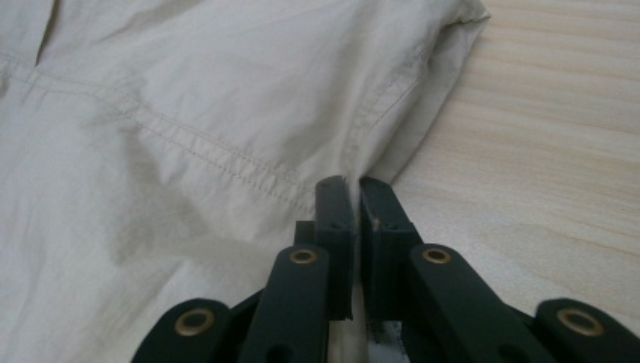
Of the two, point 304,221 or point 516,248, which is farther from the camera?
point 516,248

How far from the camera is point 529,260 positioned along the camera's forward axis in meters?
0.10

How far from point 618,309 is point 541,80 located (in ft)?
0.28

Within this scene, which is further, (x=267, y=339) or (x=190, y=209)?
(x=190, y=209)

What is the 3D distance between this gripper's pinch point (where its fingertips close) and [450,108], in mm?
58

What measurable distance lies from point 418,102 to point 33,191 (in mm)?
128

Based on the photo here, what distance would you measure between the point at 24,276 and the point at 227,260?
0.06m

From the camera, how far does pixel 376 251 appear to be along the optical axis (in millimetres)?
69

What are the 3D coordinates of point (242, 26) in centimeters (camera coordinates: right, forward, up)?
(-3.1, 13.1, 6.2)

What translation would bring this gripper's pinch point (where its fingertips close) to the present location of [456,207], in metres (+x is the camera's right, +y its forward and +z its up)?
(0.038, 0.001, -0.003)

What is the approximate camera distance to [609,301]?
0.10 m

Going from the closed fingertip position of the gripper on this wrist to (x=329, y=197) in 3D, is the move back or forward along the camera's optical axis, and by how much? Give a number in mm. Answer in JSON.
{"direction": "back", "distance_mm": 29}

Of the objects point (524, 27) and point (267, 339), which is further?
point (524, 27)

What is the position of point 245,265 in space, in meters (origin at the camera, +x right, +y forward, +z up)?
(-0.020, 0.086, -0.022)

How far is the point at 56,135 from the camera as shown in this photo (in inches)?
4.74

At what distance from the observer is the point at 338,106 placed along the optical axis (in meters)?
0.10

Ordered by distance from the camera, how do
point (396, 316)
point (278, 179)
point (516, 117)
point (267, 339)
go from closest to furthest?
point (267, 339), point (396, 316), point (278, 179), point (516, 117)

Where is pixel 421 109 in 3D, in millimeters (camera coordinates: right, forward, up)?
(31, 99, 22)

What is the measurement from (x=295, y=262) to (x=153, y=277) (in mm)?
46

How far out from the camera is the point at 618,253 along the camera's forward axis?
0.10 metres

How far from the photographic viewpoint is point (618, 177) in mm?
111

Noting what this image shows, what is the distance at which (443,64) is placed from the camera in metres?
0.11

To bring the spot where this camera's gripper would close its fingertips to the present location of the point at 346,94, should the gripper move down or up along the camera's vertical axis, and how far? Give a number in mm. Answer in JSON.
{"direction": "up", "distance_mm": 33}

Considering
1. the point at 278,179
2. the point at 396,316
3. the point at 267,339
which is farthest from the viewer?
the point at 278,179

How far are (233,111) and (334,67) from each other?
0.04 m

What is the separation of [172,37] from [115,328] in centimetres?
11.3

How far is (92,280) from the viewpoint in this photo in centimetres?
8.8
